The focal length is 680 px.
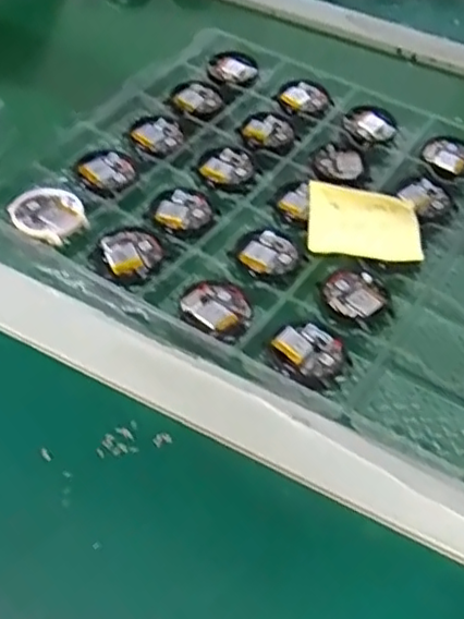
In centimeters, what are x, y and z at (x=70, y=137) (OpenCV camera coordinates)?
(-12.1, -12.9, 51.9)

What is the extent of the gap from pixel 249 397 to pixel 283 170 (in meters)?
0.203

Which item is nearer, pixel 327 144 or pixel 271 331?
pixel 271 331

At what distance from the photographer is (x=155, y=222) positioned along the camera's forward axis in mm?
476

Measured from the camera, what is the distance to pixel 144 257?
17.43 inches

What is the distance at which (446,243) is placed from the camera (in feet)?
1.533

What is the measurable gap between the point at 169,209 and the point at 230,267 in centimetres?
6.5

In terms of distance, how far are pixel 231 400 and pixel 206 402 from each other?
14 mm

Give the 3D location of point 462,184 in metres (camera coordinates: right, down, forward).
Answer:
(0.175, -0.095, 0.510)

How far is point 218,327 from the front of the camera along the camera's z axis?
1.333ft

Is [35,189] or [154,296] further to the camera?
[35,189]

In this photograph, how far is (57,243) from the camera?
450mm

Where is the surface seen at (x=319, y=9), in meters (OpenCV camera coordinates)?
(0.091, -0.310, 0.698)

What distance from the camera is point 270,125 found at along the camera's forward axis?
0.552m

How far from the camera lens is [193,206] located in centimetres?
48.2

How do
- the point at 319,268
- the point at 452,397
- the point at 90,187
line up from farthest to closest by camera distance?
the point at 90,187, the point at 319,268, the point at 452,397

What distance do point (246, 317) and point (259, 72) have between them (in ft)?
0.921

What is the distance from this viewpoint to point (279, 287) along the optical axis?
1.432ft

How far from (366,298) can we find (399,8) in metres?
0.428

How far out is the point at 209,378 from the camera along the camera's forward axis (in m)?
0.383

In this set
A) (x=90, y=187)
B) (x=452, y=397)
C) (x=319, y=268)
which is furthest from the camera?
(x=90, y=187)

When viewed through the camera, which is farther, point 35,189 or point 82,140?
point 82,140

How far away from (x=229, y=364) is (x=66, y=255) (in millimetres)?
136
